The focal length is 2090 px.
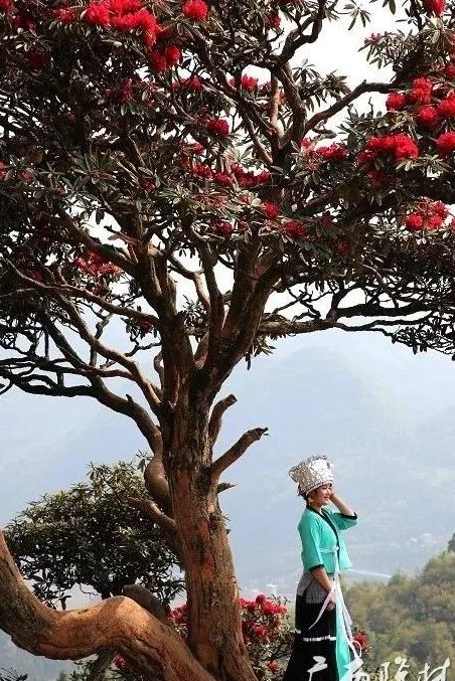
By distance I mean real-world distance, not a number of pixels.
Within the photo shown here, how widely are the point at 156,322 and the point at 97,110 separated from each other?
369 centimetres

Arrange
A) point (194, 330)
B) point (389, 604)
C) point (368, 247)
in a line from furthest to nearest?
point (389, 604) → point (194, 330) → point (368, 247)

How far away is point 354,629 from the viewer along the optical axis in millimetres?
18939

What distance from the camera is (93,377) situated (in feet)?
58.0

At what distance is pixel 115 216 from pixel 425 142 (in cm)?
229

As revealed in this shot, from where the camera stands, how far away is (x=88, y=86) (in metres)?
12.4

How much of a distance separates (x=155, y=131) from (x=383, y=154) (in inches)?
109

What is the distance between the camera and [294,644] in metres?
14.8

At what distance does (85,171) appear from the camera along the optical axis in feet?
38.8

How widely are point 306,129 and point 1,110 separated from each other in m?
2.50

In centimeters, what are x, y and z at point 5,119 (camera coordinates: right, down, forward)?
(-144, -144, 1357)

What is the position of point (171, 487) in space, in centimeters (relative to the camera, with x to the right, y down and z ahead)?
(-42, 112, 1589)

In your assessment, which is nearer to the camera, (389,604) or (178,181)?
(178,181)

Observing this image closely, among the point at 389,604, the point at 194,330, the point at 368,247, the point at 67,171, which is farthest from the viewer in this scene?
the point at 389,604

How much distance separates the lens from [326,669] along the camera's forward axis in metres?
14.5

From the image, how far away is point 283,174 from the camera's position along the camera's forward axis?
1339cm

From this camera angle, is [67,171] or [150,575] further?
[150,575]

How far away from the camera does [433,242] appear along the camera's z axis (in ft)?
46.5

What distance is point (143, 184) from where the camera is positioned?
12.4 m

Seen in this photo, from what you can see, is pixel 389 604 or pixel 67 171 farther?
pixel 389 604

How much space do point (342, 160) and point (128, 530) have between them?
7367 millimetres

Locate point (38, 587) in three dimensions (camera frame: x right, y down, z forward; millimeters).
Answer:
(-1791, 2350, 19846)

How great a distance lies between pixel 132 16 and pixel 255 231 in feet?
6.05
